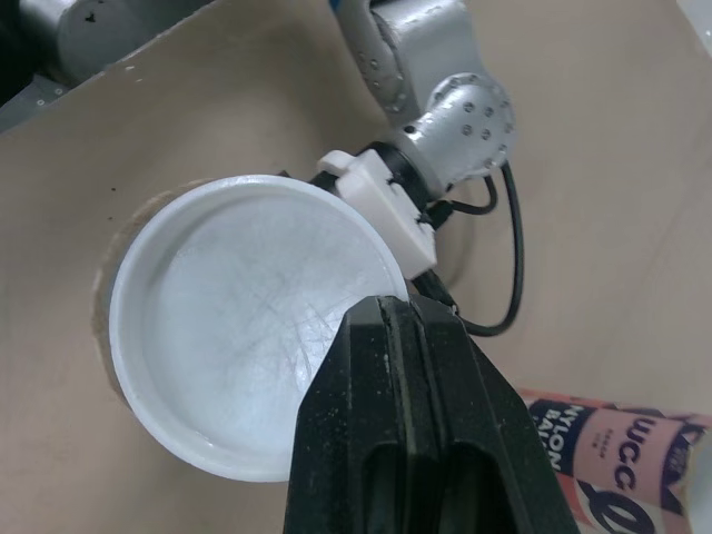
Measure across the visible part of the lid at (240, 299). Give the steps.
True size: about 6.5 cm
Endpoints: (151, 435), (315, 187)
Size in the image = sqrt((315 - 151)^2 + (435 - 187)^2) = 297 px
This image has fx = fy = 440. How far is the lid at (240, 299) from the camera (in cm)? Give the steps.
Depth = focal length * true size / size in the image = 440 * 6.5 / 297 = 9.6 cm
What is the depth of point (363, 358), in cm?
6.8
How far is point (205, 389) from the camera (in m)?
0.102
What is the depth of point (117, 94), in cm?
23.9
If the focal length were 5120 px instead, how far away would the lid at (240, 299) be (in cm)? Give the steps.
Depth = focal length * true size / size in the image = 5120 * 6.5 / 297 = 112.1 cm
